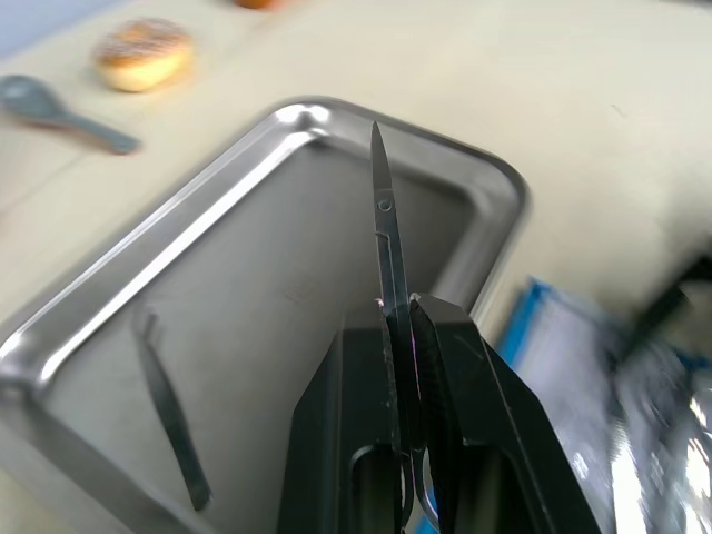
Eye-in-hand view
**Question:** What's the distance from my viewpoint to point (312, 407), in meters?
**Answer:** 0.064 m.

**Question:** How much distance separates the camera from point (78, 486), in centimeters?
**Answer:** 20.0 cm.

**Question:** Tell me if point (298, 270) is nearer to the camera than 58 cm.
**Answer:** Yep.

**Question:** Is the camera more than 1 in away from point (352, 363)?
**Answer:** Yep.

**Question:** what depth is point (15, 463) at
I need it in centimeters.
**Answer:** 20.9 cm.

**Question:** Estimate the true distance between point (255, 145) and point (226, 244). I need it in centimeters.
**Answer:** 9.1 cm.

